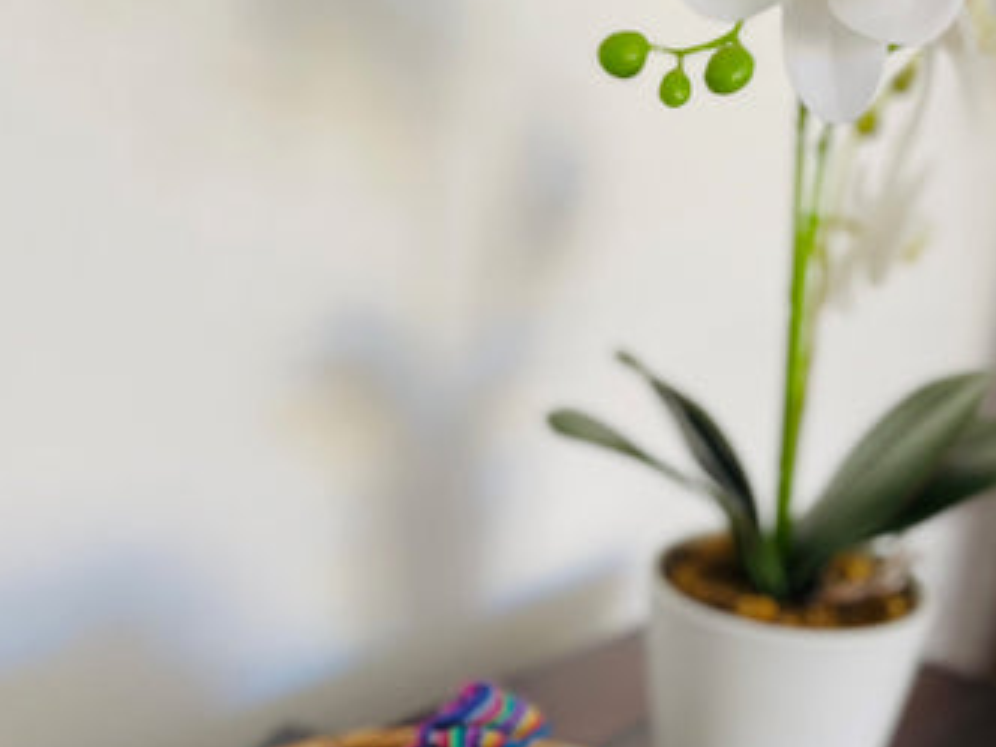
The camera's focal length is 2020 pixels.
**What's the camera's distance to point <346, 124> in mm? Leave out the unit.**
834

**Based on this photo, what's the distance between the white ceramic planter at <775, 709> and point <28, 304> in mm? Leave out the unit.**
349

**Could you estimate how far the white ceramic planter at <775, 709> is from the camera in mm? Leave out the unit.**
862

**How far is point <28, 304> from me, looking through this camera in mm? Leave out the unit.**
762

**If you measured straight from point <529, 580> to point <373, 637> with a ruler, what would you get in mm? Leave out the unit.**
113

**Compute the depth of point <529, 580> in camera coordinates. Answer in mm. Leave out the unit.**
1055

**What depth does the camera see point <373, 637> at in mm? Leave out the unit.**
977

